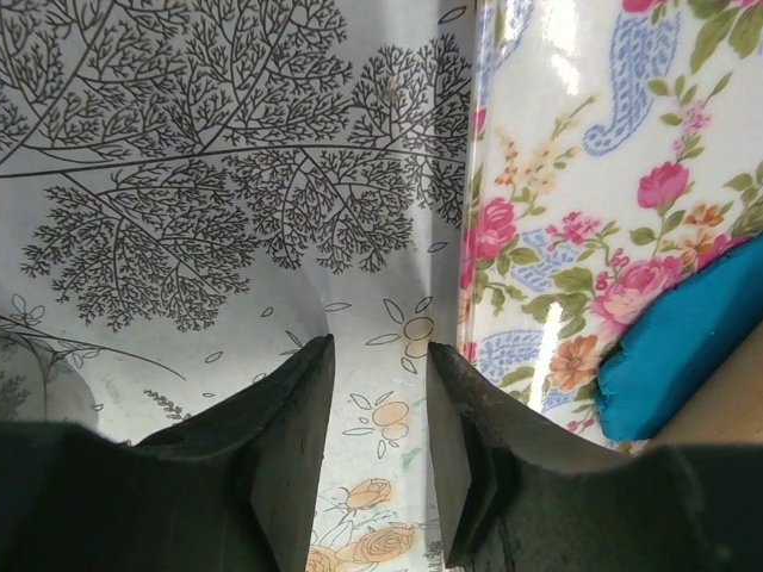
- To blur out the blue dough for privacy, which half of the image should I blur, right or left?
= right
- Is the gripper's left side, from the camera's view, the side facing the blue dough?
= no
